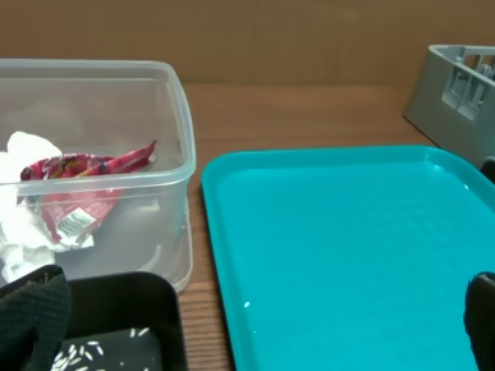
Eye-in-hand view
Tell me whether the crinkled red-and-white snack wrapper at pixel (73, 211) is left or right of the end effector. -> left
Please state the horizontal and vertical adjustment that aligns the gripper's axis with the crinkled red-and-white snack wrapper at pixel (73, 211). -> left 0.110 metres / down 0.066 metres
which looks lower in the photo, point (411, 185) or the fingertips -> the fingertips
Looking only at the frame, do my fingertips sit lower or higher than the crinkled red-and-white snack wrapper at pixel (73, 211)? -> lower
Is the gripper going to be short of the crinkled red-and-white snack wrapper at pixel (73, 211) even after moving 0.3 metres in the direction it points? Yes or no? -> no
